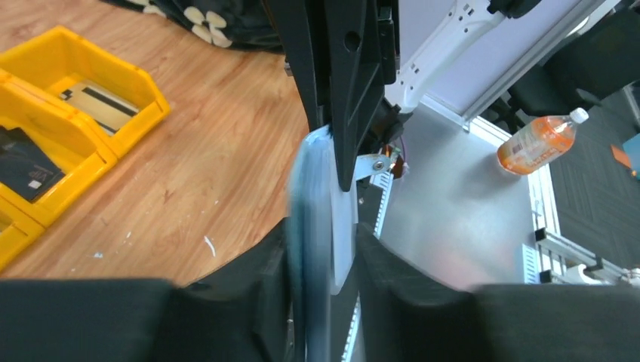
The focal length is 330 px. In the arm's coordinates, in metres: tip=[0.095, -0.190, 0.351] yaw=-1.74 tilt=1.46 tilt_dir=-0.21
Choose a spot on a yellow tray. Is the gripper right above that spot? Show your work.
Yellow tray: pixel (20, 230)
Where the gripper would land: (231, 332)
Gap right in the picture: about -0.252 m
Gap up in the picture: about 0.080 m
Picture right, in the arm's axes = (cos(yaw), sin(yaw)) = (cos(-1.74), sin(-1.74)) = (-0.168, -0.986)
Picture up, in the arm's axes = (-sin(yaw), cos(yaw)) = (0.986, -0.168)
Move = gap right * picture right + gap up * picture up = -0.252 * (-0.168, -0.986) + 0.080 * (0.986, -0.168) = (0.121, 0.235) m
Goal = tip + move = (0.095, -0.190) + (0.121, 0.235) = (0.216, 0.045) m
Distance to move = sqrt(0.121^2 + 0.235^2) = 0.264 m
Lined up (within 0.02 m)? 0.264 >= 0.02, so no
